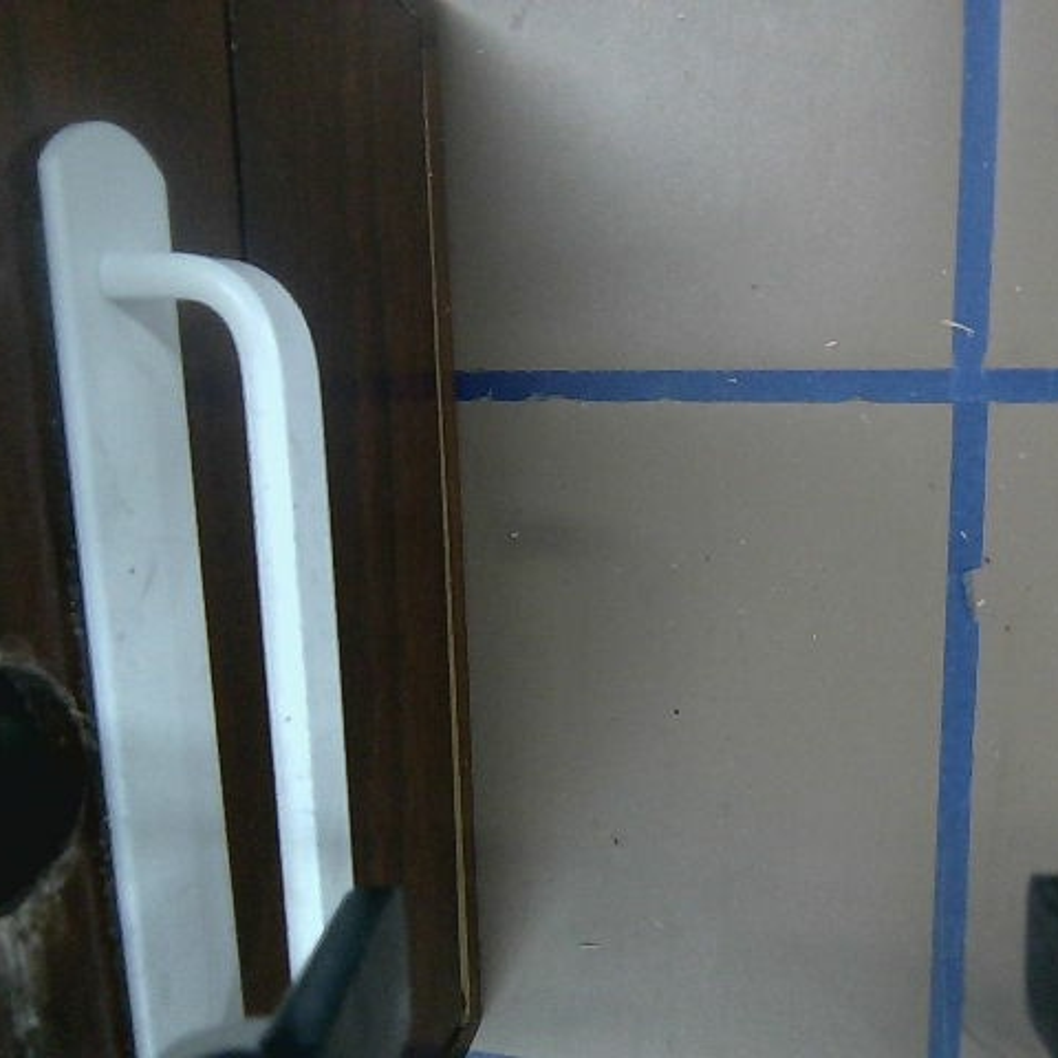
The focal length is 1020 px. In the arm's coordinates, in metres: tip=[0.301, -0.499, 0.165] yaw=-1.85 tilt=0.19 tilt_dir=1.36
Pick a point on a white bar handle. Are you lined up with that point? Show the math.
White bar handle: at (285, 618)
Where the gripper would land: (775, 654)
Offset right in the image ≈ -0.070 m
Offset up in the image ≈ 0.044 m
Image right, in the arm's axes = (cos(yaw), sin(yaw)) = (cos(-1.85), sin(-1.85)) = (-0.276, -0.961)
Image up, in the arm's axes = (-sin(yaw), cos(yaw)) = (0.961, -0.276)
Move = offset right · image right + offset up · image up = -0.070 · (-0.276, -0.961) + 0.044 · (0.961, -0.276) = (0.062, 0.055) m
Goal = tip + move = (0.301, -0.499) + (0.062, 0.055) = (0.363, -0.444) m
Length of the move = √(0.062² + 0.055²) = 0.083 m
Lined up (within 0.02 m)? 0.083 ≥ 0.02, so no
